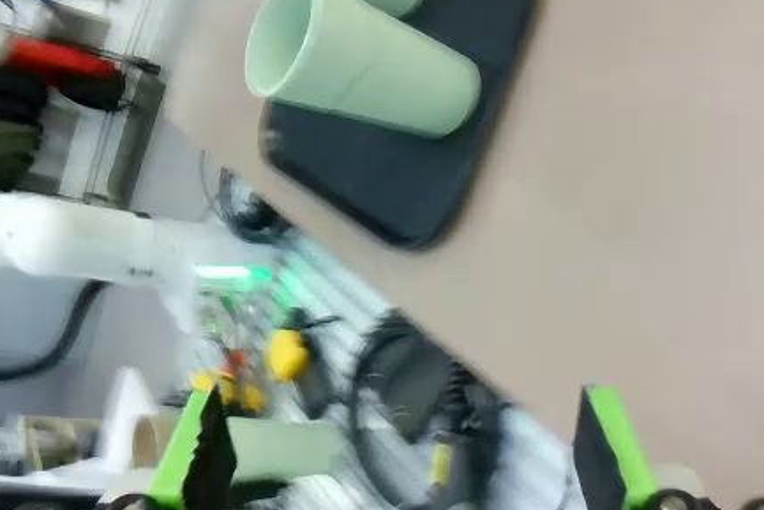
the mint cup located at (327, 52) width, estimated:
76 millimeters
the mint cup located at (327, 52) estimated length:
174 millimeters
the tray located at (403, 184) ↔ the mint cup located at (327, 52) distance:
173 millimeters
